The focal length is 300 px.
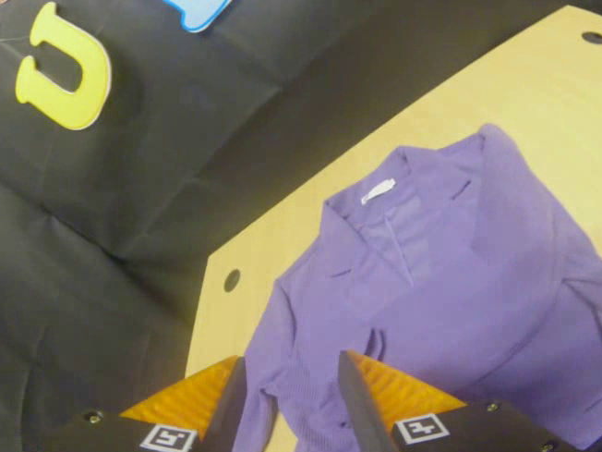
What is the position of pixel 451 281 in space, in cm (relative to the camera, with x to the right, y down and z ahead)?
(14.0, 5.8, 24.7)

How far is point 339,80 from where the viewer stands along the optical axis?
0.436m

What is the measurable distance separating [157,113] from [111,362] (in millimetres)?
1094

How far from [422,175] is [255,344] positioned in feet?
1.129

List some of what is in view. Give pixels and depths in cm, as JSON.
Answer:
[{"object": "purple garment", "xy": [475, 271], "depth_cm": 22.0}]

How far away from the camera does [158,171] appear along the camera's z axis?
1.923 feet

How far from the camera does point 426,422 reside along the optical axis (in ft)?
0.220

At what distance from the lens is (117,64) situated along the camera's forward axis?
15.34 inches

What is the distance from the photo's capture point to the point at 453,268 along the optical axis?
254 mm

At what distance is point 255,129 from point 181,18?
0.898 ft

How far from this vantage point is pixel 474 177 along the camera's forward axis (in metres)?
0.285

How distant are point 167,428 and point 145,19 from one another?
22.73 inches

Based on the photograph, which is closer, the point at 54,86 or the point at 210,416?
the point at 210,416

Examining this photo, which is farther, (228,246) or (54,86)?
(228,246)

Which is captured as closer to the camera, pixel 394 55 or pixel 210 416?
pixel 210 416

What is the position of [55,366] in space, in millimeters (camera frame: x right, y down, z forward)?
(-928, 627, 717)

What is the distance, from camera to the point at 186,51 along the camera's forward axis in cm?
38.8

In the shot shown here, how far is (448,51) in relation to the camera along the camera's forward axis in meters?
0.378
